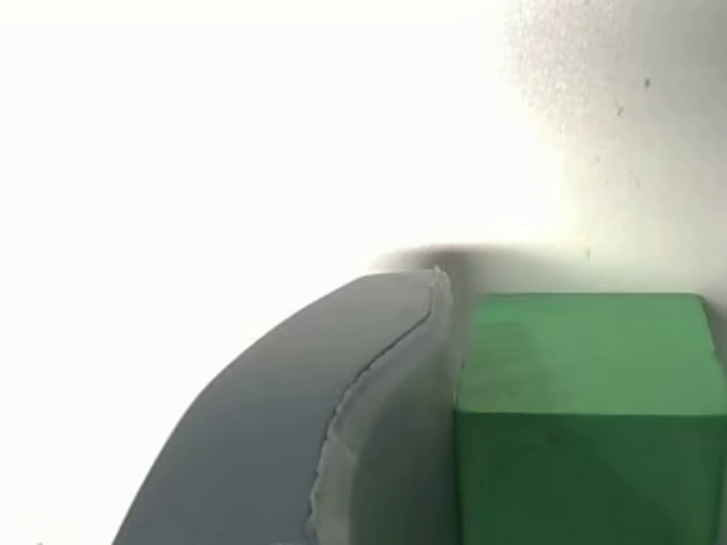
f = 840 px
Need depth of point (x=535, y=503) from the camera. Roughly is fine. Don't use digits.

Eleven centimetres

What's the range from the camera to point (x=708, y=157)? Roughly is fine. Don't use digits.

Thirteen centimetres

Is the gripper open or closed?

This cannot be determined with certainty, as the opposing finger is not visible.

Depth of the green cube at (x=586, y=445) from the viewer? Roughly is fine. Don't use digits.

Eleven centimetres

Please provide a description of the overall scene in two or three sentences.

A curved grey part, apparently a gripper finger, is seen beside a green cube. The pale surface behind them is so brightly lit that much of it appears pure white, while the upper right is greyer and marked with small dark specks.

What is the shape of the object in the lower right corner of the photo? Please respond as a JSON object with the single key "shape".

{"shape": "cube"}

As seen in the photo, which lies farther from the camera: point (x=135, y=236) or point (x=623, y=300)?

Point (x=135, y=236)

